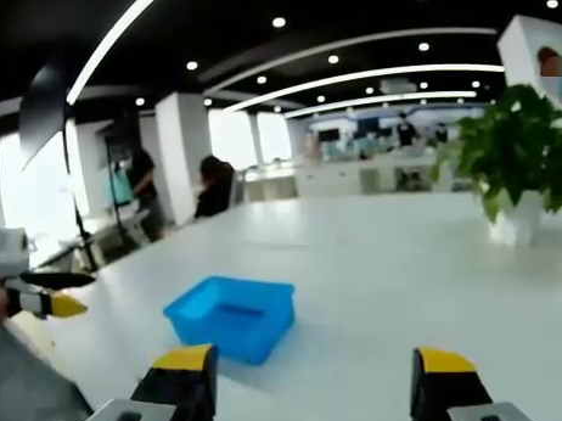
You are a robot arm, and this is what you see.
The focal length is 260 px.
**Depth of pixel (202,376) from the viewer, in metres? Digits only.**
0.076

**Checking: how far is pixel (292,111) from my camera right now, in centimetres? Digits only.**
510.8

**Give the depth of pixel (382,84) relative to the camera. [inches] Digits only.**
172.1

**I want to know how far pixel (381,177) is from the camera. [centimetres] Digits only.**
361.0

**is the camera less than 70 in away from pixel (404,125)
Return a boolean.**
False

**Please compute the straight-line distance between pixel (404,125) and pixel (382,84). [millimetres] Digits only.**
945

